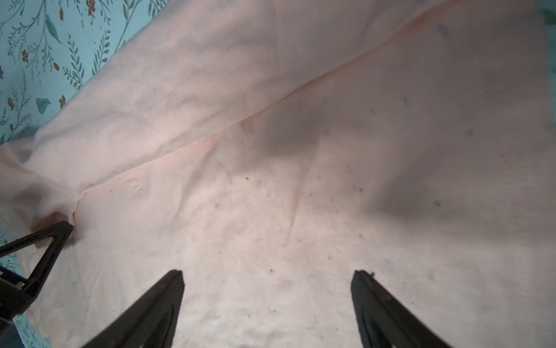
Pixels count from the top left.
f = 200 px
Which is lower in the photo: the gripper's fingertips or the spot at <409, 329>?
The spot at <409, 329> is lower in the photo.

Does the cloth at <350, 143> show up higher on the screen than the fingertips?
Yes.

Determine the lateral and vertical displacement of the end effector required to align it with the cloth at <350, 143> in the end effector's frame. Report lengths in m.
Shift 0.051 m right and 0.048 m up.

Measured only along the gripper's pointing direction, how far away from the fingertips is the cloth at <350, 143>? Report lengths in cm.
Roughly 5.0 cm.

